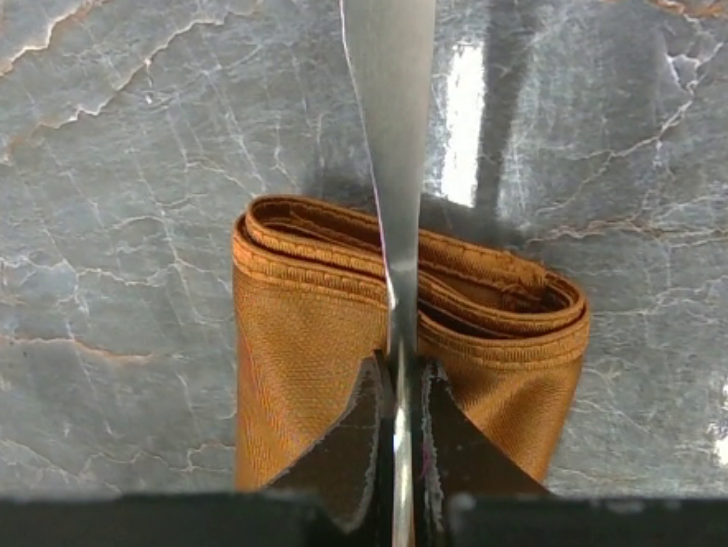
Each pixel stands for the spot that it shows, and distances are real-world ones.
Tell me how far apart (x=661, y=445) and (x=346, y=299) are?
0.275ft

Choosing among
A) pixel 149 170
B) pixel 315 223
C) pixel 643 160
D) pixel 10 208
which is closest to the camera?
pixel 643 160

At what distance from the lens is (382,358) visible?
145 millimetres

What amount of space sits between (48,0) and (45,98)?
0.087 ft

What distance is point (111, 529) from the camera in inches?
1.35

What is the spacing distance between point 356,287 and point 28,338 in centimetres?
13.9

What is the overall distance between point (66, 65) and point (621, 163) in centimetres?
14.8

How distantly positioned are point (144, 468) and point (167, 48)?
14.2cm

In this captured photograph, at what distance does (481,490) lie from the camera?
7.6 centimetres

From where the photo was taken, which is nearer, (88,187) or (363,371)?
(363,371)

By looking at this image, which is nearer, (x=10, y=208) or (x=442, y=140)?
(x=442, y=140)

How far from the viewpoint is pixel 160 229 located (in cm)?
18.9

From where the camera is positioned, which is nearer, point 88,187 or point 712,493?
point 712,493

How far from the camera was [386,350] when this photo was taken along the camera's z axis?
153 mm

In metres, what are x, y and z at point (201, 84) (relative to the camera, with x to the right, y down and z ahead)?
(-0.041, -0.048, 0.167)

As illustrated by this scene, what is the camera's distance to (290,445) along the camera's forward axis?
17.3 cm

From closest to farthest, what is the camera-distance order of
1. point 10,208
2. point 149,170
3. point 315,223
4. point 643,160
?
1. point 643,160
2. point 315,223
3. point 149,170
4. point 10,208

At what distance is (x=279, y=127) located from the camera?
162mm

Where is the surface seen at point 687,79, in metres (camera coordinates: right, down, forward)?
(0.064, -0.038, 0.122)

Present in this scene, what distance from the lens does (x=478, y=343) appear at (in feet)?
0.458

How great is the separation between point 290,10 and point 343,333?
3.01 inches

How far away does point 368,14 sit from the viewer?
13.9cm

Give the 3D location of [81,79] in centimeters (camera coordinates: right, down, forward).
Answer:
(-7.7, -5.3, 18.2)
